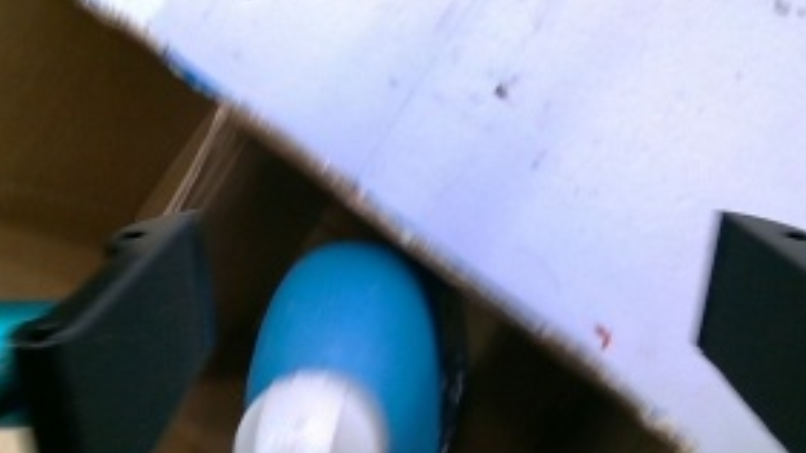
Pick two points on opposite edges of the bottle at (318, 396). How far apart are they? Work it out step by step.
Actual size ≈ 5.1 cm
Endpoints: (248, 384), (440, 418)
Apparent size = √((440 - 248)² + (418 - 384)²) = 195 px
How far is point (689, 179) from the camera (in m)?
0.31
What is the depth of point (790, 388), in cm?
8.4
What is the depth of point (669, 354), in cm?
29.9
